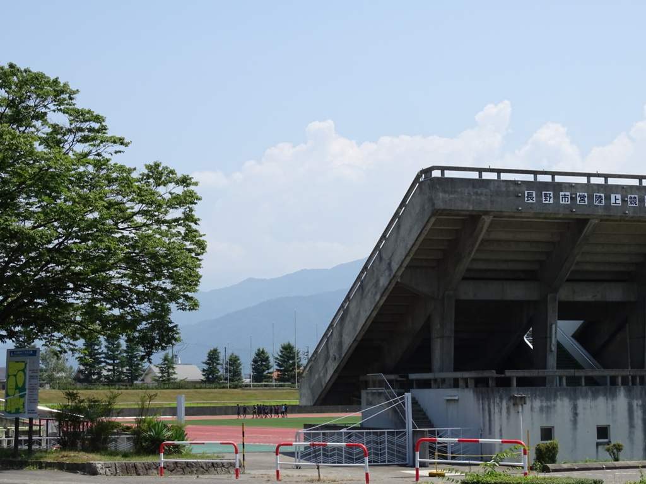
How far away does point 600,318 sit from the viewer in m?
36.2

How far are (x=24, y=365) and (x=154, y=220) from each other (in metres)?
6.44

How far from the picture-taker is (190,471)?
2108 cm

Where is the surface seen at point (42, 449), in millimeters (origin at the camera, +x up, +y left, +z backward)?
(-5904, 7965, -23750)

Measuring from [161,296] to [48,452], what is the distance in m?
5.92

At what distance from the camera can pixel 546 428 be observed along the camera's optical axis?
27953 mm

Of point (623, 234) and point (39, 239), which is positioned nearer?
point (39, 239)

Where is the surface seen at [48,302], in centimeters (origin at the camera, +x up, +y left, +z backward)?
(-189, 853, -2602)

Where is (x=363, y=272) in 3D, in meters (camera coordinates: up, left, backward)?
(-1.16, -1.55, -31.77)

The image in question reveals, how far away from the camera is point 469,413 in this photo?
28.5m

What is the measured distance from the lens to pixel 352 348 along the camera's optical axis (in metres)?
33.1

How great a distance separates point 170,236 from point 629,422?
17011mm

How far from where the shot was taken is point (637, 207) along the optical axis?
2891cm

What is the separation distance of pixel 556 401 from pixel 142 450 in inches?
548

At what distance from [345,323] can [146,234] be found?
10.1m

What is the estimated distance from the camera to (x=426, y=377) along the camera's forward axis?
31.1 m

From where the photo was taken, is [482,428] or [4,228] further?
[482,428]

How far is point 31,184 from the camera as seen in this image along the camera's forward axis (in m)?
23.2

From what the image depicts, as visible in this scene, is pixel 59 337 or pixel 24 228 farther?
pixel 59 337

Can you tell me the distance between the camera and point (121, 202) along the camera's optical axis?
2634cm

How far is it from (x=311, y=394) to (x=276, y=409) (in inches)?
1181
